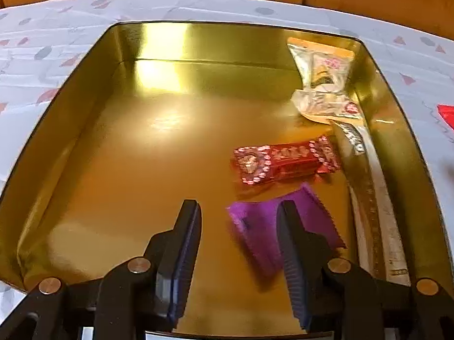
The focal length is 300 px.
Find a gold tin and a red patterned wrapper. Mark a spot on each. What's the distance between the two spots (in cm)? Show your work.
Gold tin: at (50, 129), depth ≈ 20.6 cm
Red patterned wrapper: at (287, 160), depth ≈ 22.2 cm
Gap across the image ≈ 18.7 cm
Depth gap = 22.2 - 20.6 = 1.6 cm
Straight-line distance = √(gap across the image² + depth gap²) = √(18.7² + 1.6²) = 18.8 cm
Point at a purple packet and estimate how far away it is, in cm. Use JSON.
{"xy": [260, 222], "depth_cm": 18.3}
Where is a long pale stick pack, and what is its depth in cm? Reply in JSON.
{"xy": [372, 202], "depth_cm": 19.7}
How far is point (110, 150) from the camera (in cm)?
24.2
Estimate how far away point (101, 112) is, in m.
0.274
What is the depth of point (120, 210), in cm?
20.4
